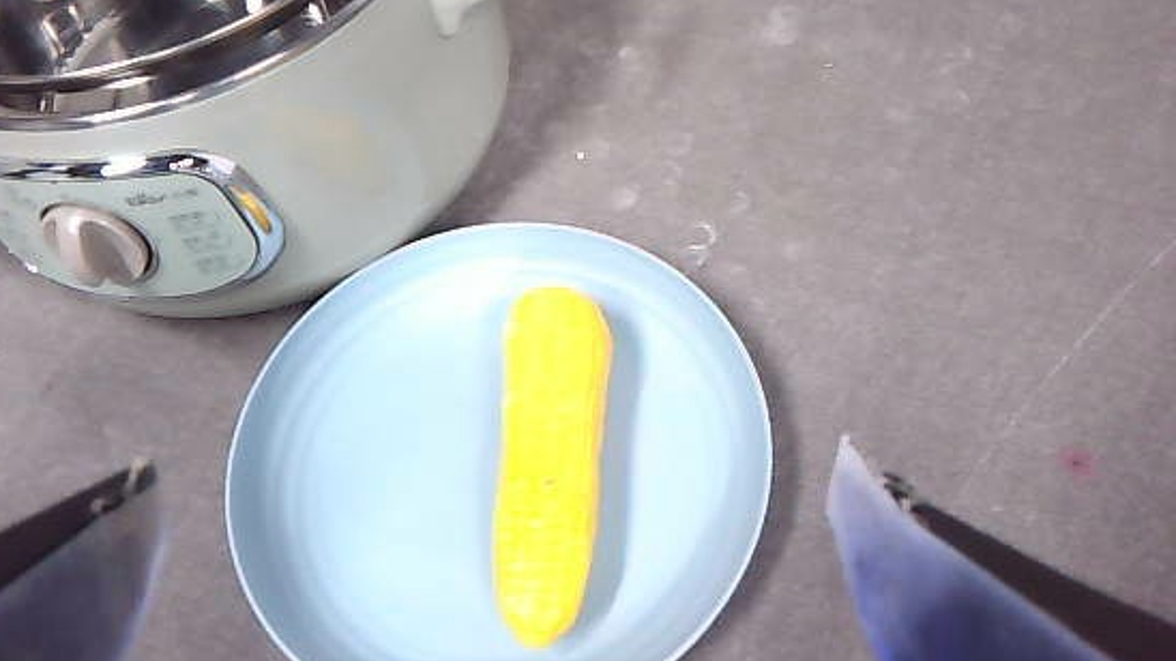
If a scanner read this picture from top to bottom, which of the steamer or the corn would get scanned first?
Answer: The steamer
For the longest reach from an image edge to the steamer, should the arm enter from the right or left edge?
Answer: Right
